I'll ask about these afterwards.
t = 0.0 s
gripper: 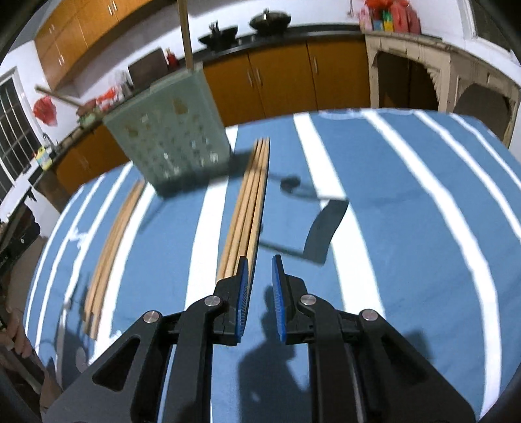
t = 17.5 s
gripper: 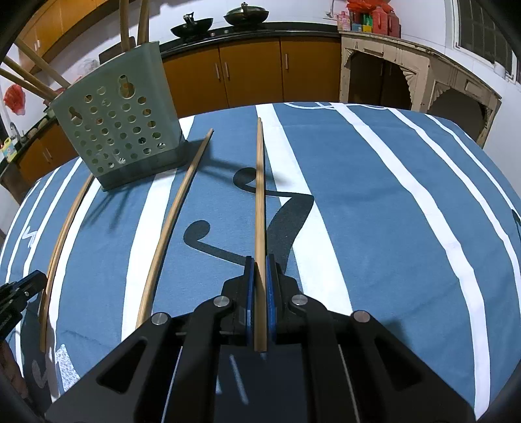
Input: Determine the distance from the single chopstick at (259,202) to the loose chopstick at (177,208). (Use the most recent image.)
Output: approx. 76 mm
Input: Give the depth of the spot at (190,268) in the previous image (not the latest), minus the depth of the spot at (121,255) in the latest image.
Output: 38 mm
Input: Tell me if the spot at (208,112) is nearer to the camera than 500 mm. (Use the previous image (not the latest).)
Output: yes
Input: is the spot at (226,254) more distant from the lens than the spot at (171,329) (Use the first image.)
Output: yes
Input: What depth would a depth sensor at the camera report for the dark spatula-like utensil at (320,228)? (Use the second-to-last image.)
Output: approx. 180 mm
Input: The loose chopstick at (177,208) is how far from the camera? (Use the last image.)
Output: approx. 173 mm
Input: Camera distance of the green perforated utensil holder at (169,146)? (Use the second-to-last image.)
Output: approx. 222 mm
